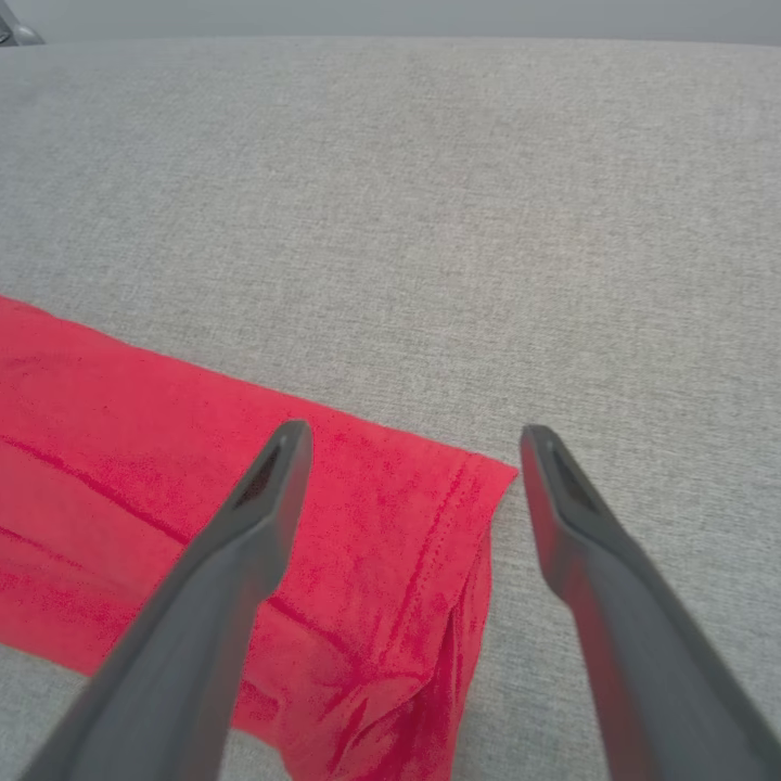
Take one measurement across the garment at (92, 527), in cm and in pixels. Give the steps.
Physical size ≈ 12.2 cm
Edges: (45, 657), (157, 354)
Apparent size = √((157 − 45)² + (657 − 354)²) = 323 px
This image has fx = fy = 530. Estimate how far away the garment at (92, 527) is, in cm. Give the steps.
Distance = focal length × physical size / apparent size = 530 × 12.2 / 323 = 20.0 cm
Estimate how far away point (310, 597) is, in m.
0.180
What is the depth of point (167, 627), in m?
0.065
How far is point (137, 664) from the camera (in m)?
0.060
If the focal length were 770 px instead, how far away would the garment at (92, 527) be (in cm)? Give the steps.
Distance = focal length × physical size / apparent size = 770 × 12.2 / 323 = 29.1 cm
